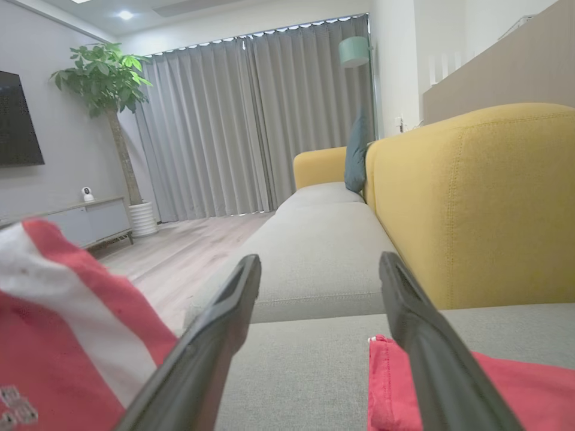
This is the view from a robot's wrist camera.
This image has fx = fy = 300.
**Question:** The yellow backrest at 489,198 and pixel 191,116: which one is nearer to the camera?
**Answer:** the yellow backrest at 489,198

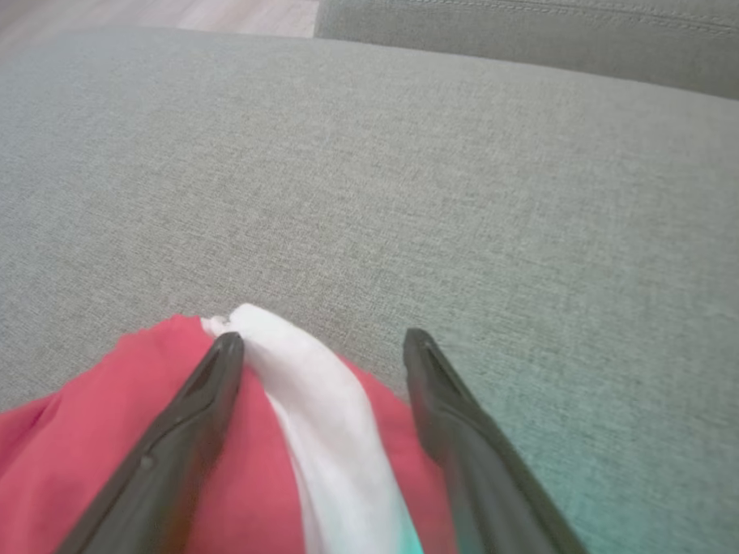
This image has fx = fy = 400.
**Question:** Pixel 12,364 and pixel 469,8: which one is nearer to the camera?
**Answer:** pixel 12,364

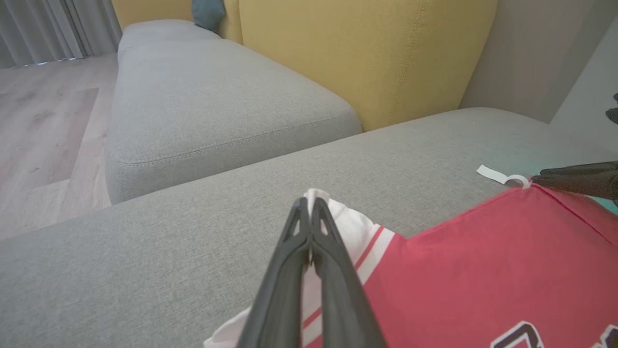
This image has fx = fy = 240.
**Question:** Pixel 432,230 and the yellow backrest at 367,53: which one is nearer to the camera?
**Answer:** pixel 432,230

